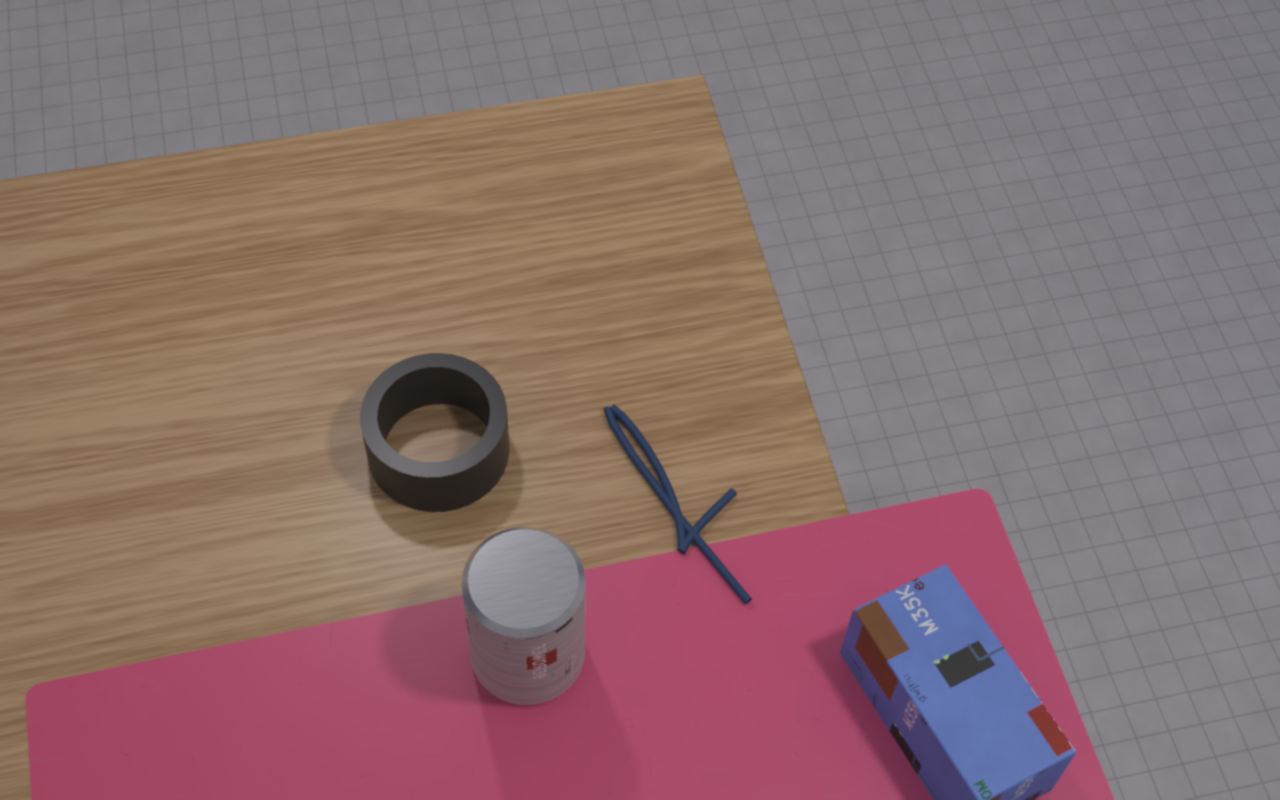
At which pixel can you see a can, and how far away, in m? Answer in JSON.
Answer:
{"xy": [525, 614], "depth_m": 1.020}

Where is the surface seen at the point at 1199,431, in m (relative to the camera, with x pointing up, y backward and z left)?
(-0.038, -2.097, -0.679)

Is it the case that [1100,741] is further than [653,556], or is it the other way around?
[1100,741]

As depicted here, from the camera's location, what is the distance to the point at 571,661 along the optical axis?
1.079 m

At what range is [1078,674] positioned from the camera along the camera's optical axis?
192.1cm

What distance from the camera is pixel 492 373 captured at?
48.91 inches

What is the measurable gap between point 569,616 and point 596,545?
0.492ft

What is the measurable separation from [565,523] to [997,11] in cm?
154.6

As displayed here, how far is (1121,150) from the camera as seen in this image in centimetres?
233.5

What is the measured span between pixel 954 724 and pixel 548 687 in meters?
0.251

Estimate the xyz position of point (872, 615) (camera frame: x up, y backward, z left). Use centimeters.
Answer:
(-13.4, -107.3, -14.4)

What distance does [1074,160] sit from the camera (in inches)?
91.47

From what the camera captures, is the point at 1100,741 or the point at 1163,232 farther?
the point at 1163,232

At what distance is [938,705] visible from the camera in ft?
3.420

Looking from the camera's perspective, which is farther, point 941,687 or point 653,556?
point 653,556

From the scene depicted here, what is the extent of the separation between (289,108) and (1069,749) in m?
1.609

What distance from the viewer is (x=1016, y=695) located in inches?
41.24

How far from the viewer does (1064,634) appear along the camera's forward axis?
6.387 feet
